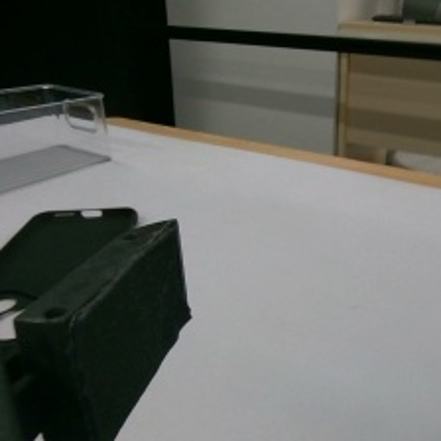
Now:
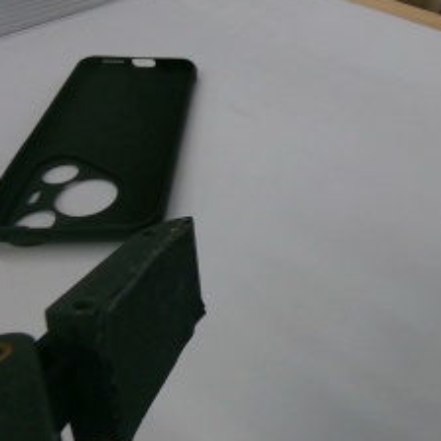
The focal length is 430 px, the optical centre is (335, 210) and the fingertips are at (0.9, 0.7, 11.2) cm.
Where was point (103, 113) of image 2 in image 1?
[47, 254]
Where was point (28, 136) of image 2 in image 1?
out of view
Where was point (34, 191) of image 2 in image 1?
out of view
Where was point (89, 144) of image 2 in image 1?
[30, 280]
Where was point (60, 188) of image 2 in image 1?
out of view
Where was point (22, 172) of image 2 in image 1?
out of view
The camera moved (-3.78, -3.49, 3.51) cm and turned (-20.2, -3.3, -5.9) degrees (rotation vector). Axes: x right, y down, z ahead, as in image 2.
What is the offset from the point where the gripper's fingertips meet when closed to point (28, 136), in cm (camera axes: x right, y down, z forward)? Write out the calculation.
In image 1: out of view, so can't triangulate
Depth ~ 23.2 cm
Right of the camera ~ -16.8 cm
Down from the camera ~ -4.0 cm
Offset = (right, down, depth) - fingertips = (-16.8, -4.0, 23.2) - (0.9, 0.7, 11.2) = (-17.7, -4.7, 12.0) cm
Between the fingers? no
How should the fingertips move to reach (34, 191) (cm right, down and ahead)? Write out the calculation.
In image 1: out of view, so can't triangulate
Depth ~ 21.3 cm
Right of the camera ~ -15.1 cm
Down from the camera ~ -0.9 cm
Offset = (right, down, depth) - fingertips = (-15.1, -0.9, 21.3) - (0.9, 0.7, 11.2) = (-16.0, -1.6, 10.1) cm
Between the fingers? no
